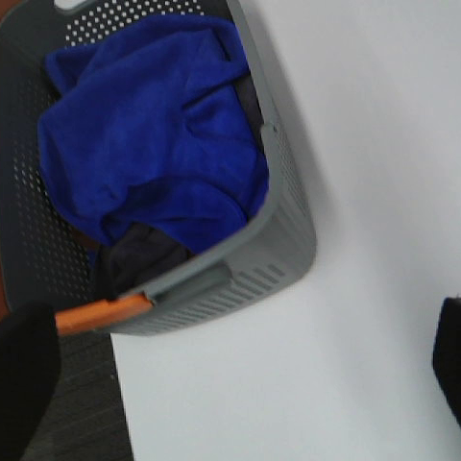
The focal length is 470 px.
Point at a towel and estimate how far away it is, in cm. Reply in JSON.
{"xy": [147, 145], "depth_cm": 52.0}
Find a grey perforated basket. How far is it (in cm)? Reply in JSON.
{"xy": [274, 241], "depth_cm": 35.6}
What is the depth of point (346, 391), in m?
0.43
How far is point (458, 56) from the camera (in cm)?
50.8
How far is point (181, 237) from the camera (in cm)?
47.8
